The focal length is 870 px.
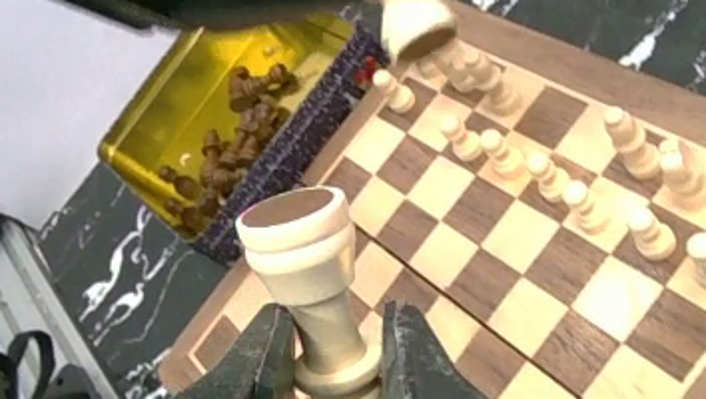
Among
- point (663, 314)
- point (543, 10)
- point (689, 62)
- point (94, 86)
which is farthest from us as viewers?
point (94, 86)

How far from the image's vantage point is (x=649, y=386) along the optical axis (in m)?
0.34

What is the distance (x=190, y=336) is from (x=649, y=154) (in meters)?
0.29

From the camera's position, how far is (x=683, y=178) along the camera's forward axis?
1.135ft

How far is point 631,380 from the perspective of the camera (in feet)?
1.13

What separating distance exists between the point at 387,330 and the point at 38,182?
0.71 m

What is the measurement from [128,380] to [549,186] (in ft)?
1.05

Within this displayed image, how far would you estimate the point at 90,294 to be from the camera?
64.9cm

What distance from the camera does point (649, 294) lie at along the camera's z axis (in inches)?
14.07

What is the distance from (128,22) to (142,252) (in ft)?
1.40

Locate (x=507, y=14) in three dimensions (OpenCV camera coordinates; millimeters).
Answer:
(94, -111, 524)

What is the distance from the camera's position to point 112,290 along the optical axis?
0.63 meters

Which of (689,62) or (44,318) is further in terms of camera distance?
(44,318)

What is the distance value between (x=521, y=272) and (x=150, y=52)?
0.49 metres

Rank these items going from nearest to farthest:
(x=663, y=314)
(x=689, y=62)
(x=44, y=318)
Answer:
(x=663, y=314)
(x=689, y=62)
(x=44, y=318)

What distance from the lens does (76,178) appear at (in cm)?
78.2

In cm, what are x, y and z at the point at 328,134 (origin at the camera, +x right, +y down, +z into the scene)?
(-1.4, -3.9, 52.8)

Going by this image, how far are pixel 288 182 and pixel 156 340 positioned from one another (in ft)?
0.48

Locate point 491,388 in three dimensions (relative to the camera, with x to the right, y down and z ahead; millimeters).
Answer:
(62, 84, 380)

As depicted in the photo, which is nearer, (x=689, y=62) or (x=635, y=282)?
(x=635, y=282)

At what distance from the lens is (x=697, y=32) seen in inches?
17.21

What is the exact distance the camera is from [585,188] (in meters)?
0.37

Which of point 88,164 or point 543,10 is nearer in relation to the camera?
point 543,10
